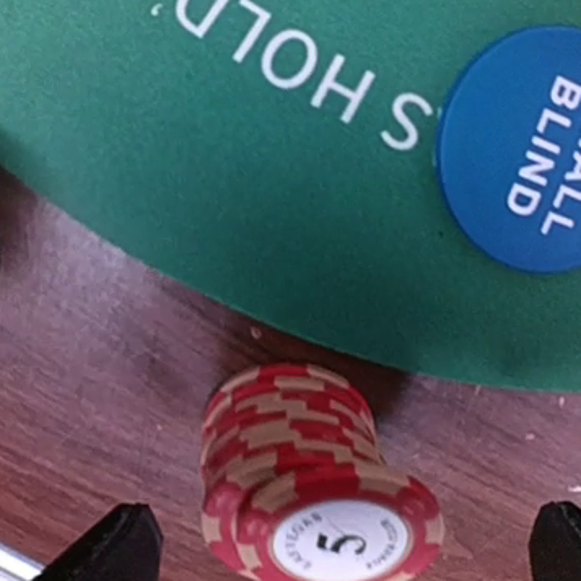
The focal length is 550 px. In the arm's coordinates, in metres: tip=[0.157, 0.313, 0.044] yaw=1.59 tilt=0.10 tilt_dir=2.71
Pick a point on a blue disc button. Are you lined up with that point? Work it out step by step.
Blue disc button: at (550, 121)
Where the gripper would land: (345, 538)
Offset right in the image ≈ 0.041 m
Offset up in the image ≈ 0.071 m
Image right, in the arm's axes = (cos(yaw), sin(yaw)) = (cos(1.59), sin(1.59)) = (-0.019, 1.000)
Image up, in the arm's axes = (-sin(yaw), cos(yaw)) = (-1.000, -0.019)
Move = offset right * image right + offset up * image up = 0.041 * (-0.019, 1.000) + 0.071 * (-1.000, -0.019) = (-0.072, 0.040) m
Goal = tip + move = (0.157, 0.313) + (-0.072, 0.040) = (0.085, 0.353) m
Length of the move = sqrt((-0.072)^2 + 0.040^2) = 0.082 m
Lined up (within 0.02 m)? 0.082 >= 0.02, so no
